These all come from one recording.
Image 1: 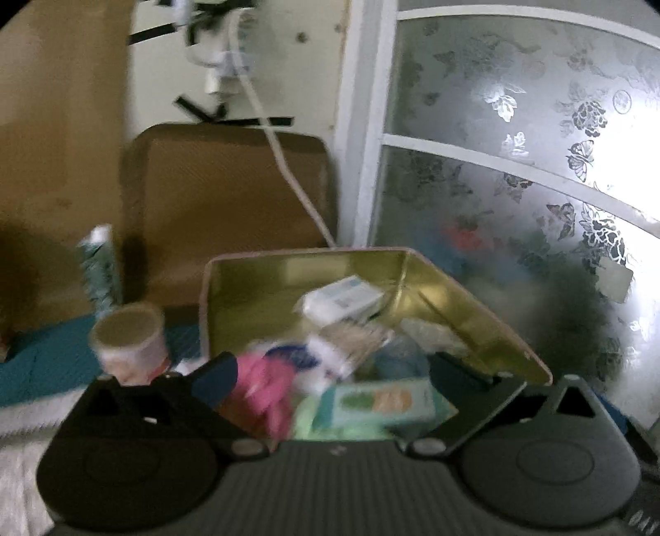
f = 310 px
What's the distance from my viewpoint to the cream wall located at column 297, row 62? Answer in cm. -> It's 45.4 centimetres away.
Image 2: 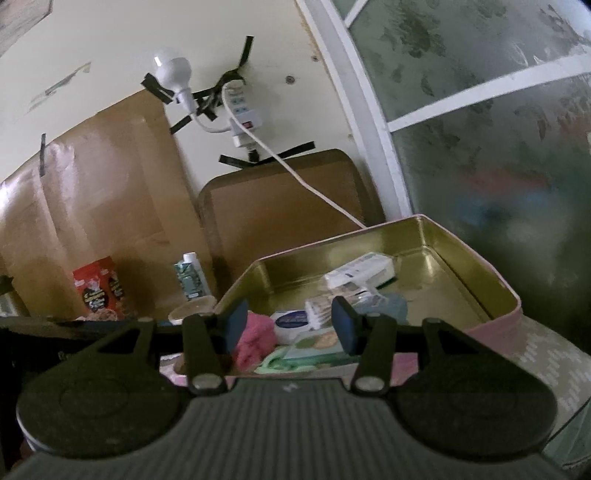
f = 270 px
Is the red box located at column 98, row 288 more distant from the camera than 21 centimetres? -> yes
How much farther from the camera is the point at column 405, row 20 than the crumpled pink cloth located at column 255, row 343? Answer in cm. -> Just about 5.0 centimetres.
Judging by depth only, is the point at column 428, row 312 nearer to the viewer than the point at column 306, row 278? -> yes
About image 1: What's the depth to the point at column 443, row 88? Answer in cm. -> Roughly 42.2 centimetres.
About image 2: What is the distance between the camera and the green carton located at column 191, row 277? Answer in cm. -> The green carton located at column 191, row 277 sits about 54.0 centimetres away.
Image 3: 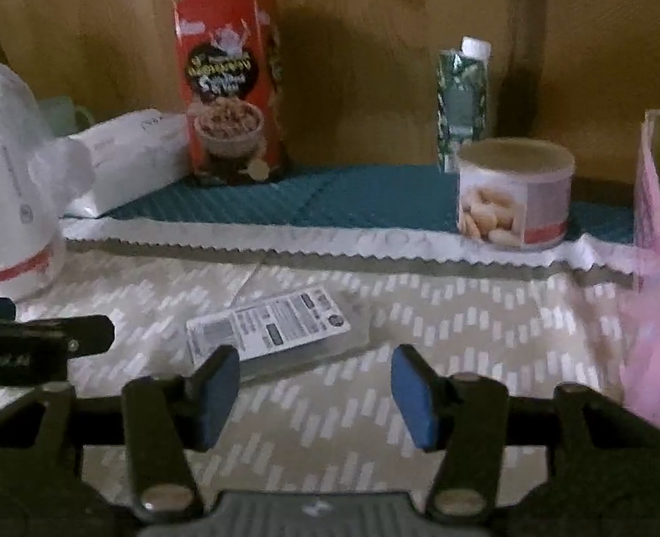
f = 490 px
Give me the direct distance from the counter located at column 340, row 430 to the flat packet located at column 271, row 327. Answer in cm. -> It comes to 6.8 centimetres.
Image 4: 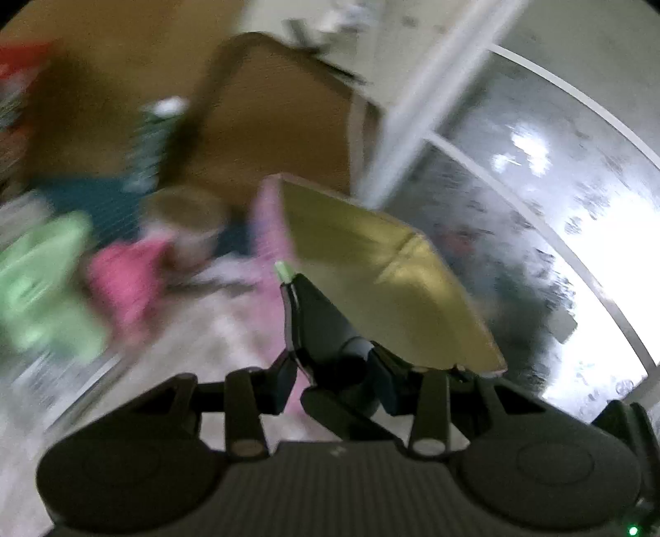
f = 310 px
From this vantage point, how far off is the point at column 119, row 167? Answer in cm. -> Somewhere near 34.5 centimetres.
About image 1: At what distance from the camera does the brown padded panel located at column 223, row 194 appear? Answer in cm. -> Its depth is about 44.2 centimetres.
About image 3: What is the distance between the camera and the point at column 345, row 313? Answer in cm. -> Estimated at 25.6 centimetres.
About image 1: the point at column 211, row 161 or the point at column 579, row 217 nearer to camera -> Pretty sure it's the point at column 579, row 217.
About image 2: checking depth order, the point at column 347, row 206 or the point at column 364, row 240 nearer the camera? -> The point at column 364, row 240 is closest.
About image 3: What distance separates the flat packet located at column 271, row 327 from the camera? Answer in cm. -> Its depth is about 23.7 centimetres.
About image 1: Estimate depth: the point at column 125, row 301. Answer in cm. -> Looks like 38.5 centimetres.
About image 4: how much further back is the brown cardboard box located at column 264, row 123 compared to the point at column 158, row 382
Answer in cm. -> It's 23.5 centimetres deeper.
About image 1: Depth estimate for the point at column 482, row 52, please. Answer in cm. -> I'd estimate 34.2 centimetres.
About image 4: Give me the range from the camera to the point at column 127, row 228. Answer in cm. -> Roughly 29.5 centimetres.
